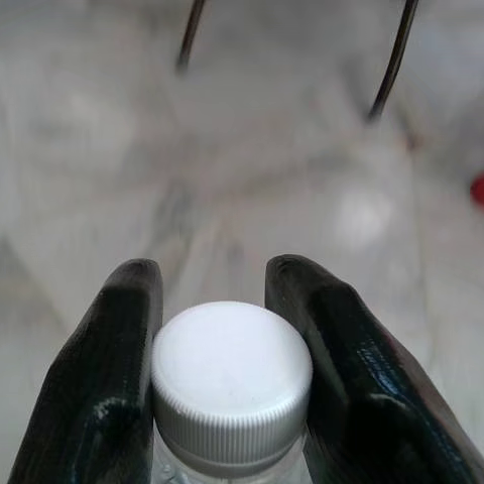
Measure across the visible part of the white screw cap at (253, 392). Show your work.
True size ≈ 2.5 cm
Edges: (154, 385), (308, 397)
Apparent size = √((308 − 154)² + (397 − 385)²) = 154 px
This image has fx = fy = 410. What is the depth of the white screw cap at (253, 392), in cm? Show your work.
Depth = focal length × true size ÷ apparent size = 410 × 2.5 ÷ 154 = 6.7 cm
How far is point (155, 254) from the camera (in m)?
0.741
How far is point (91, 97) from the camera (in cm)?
84.8
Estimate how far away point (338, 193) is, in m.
0.821
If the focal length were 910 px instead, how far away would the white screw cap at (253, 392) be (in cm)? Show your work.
Depth = focal length × true size ÷ apparent size = 910 × 2.5 ÷ 154 = 14.8 cm
